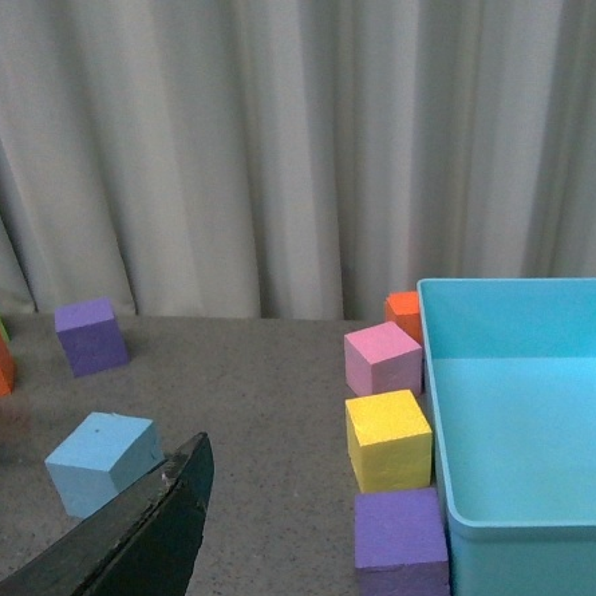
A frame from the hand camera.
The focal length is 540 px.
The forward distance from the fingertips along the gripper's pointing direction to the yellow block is 25 centimetres.
